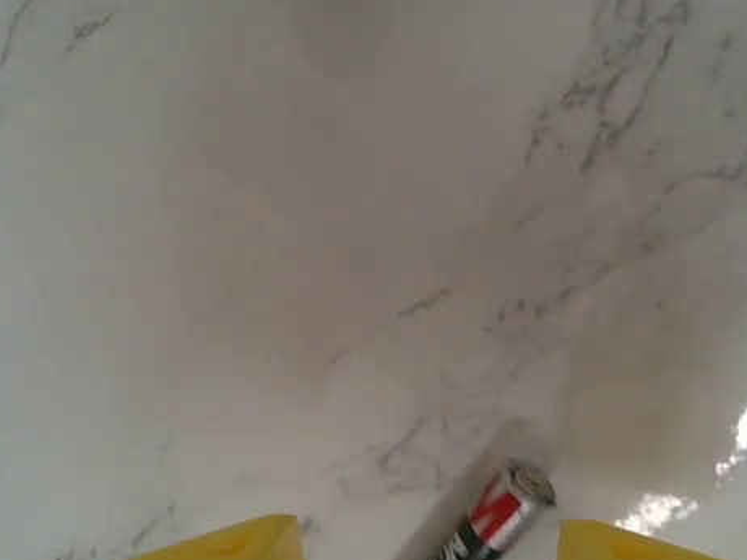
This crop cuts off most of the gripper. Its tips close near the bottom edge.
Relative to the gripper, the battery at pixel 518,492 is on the right.
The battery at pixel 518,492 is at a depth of 10 cm.
